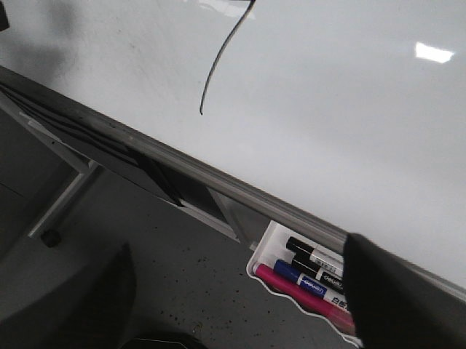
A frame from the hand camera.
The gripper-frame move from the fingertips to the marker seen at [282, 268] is 57 millimeters to the right, 187 millimeters down and 249 millimeters forward.
